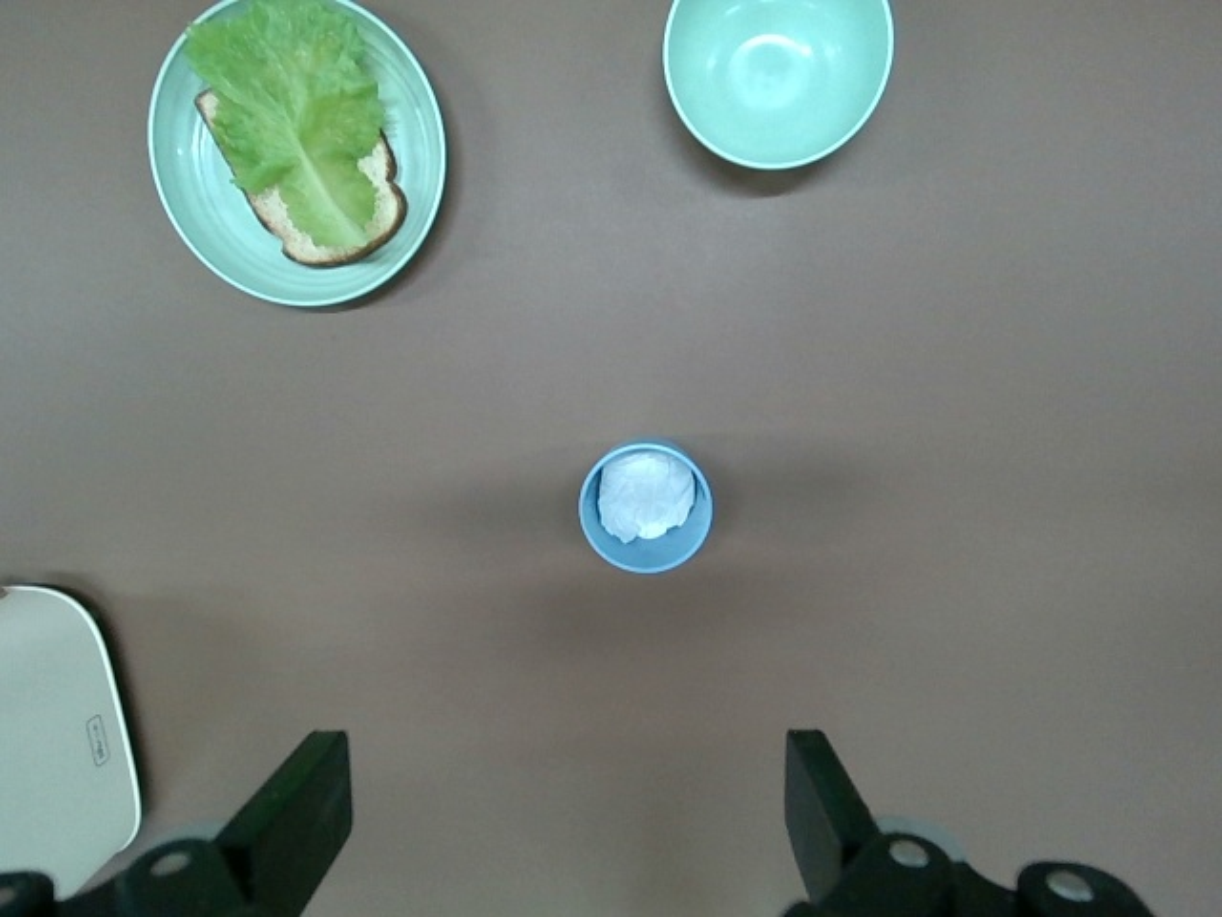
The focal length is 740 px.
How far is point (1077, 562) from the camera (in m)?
0.538
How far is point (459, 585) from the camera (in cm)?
56.1
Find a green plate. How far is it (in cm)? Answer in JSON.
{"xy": [210, 211], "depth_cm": 50.8}
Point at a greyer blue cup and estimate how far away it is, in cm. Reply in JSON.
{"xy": [646, 554], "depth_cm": 48.9}
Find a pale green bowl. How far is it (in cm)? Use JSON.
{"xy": [774, 81], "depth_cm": 48.1}
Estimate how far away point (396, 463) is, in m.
0.546
